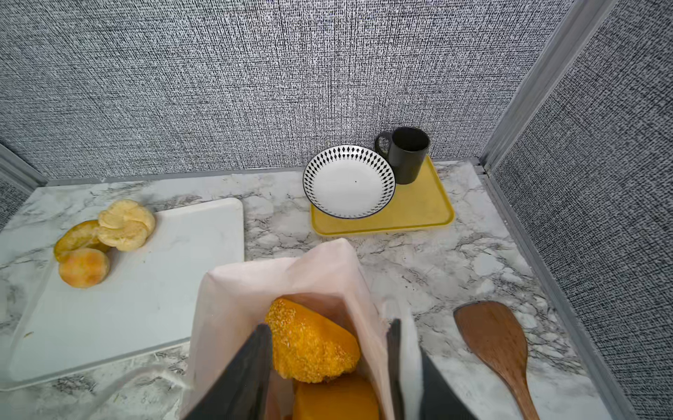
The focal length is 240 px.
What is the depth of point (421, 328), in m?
0.397
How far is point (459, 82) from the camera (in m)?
0.506
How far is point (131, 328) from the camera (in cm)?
41.3
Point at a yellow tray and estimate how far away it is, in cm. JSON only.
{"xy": [419, 214], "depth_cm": 52.7}
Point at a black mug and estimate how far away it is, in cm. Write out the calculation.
Pixel: (408, 153)
Edges: (393, 130), (419, 171)
Size in the image = sqrt((419 - 393)**2 + (171 - 130)**2) = 49 px
Physical size ~ 10.7 cm
Depth = focal length * physical size / size in the image = 240 * 10.7 / 49 = 52.4 cm
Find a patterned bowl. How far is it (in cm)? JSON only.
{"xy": [349, 182], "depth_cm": 57.9}
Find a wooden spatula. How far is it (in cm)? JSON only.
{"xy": [495, 338], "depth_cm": 37.6}
